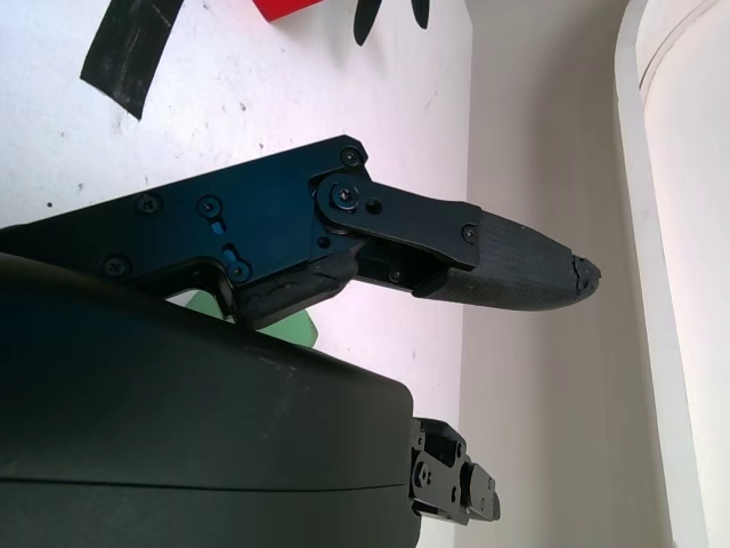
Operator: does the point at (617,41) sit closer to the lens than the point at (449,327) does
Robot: no
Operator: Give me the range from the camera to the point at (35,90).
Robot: 0.167 meters
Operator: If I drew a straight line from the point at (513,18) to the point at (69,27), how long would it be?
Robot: 1.102 meters
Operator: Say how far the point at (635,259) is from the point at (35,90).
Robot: 0.710 meters
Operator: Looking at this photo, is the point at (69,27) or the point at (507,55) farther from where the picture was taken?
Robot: the point at (507,55)
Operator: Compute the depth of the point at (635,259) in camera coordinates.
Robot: 0.657 meters
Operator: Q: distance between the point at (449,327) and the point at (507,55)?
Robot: 0.715 meters
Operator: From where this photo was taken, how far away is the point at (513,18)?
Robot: 1.050 meters
